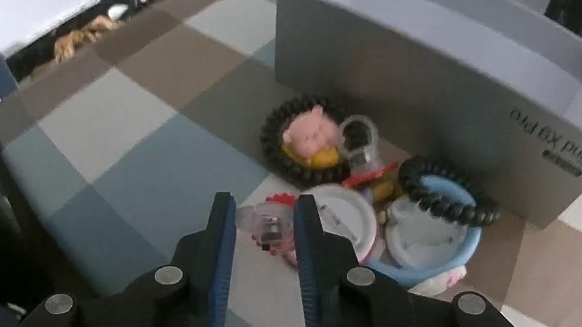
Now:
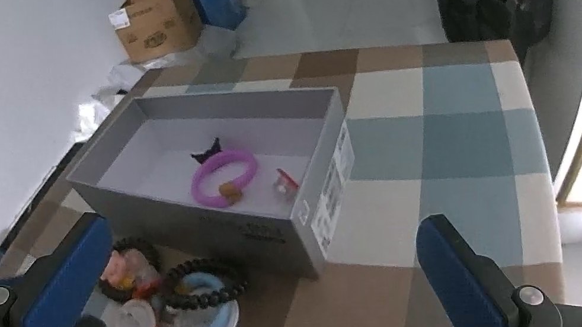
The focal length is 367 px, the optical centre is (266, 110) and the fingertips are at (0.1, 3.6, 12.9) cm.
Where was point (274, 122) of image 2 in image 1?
[519, 49]
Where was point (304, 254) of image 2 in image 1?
[572, 197]
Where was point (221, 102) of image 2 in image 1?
out of view
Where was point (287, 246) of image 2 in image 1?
[573, 180]
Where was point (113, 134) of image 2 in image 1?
out of view
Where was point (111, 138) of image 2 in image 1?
out of view
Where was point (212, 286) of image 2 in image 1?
[461, 199]
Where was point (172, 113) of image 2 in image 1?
out of view
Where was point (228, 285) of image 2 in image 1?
[478, 205]
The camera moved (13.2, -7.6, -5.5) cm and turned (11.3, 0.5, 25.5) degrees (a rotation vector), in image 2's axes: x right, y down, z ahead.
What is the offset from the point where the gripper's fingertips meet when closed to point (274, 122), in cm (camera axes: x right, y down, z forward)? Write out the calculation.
Match in image 1: (519, 49)
Lens distortion: too large to triangulate
Depth by eye: about 25.9 cm
Right of the camera = (x - centre x) * depth / focal length = (274 - 266) * 25.9 / 367 = 0.6 cm
Down from the camera = (y - centre y) * depth / focal length = (122 - 110) * 25.9 / 367 = 0.8 cm
From the fingertips = (right, down, depth) - fingertips = (0.6, 0.8, 25.9) - (0.1, 3.6, 12.9) = (0.5, -2.8, 13.0) cm
Between the fingers? no
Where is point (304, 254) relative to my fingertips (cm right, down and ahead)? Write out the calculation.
Match in image 1: (572, 197)
Lens distortion: too large to triangulate
Depth by eye: about 17.5 cm
Right of the camera: about 1.9 cm
Down from the camera: about 7.3 cm
From the fingertips = (right, down, depth) - fingertips = (1.9, 7.3, 17.5) - (0.1, 3.6, 12.9) = (1.8, 3.7, 4.6) cm
Between the fingers? no
